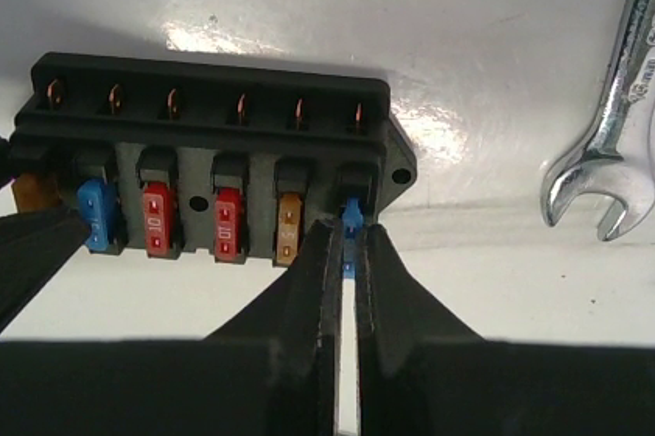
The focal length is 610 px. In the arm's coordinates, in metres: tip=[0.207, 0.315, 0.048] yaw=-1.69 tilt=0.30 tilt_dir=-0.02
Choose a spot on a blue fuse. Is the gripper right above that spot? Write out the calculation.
Blue fuse: pixel (98, 196)
Where the gripper would land: (340, 211)
Gap right in the picture ≈ -0.058 m
Gap up in the picture ≈ 0.009 m
Picture right, in the arm's axes = (cos(yaw), sin(yaw)) = (cos(-1.69), sin(-1.69)) = (-0.119, -0.993)
Picture up, in the arm's axes = (-sin(yaw), cos(yaw)) = (0.993, -0.119)
Move = gap right × picture right + gap up × picture up = -0.058 × (-0.119, -0.993) + 0.009 × (0.993, -0.119) = (0.016, 0.057) m
Goal = tip + move = (0.207, 0.315) + (0.016, 0.057) = (0.223, 0.372) m
Length of the move = √(0.016² + 0.057²) = 0.059 m
Lined up (within 0.02 m)? 0.059 ≥ 0.02, so no
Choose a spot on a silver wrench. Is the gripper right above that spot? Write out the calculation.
Silver wrench: pixel (607, 164)
Where the gripper would land: (340, 211)
Gap right in the picture ≈ 0.077 m
Gap up in the picture ≈ -0.001 m
Picture right, in the arm's axes = (cos(yaw), sin(yaw)) = (cos(-1.69), sin(-1.69)) = (-0.119, -0.993)
Picture up, in the arm's axes = (-sin(yaw), cos(yaw)) = (0.993, -0.119)
Move = gap right × picture right + gap up × picture up = 0.077 × (-0.119, -0.993) + (-0.001) × (0.993, -0.119) = (-0.010, -0.076) m
Goal = tip + move = (0.207, 0.315) + (-0.010, -0.076) = (0.197, 0.239) m
Length of the move = √((-0.010)² + (-0.076)²) = 0.077 m
Lined up (within 0.02 m)? 0.077 ≥ 0.02, so no
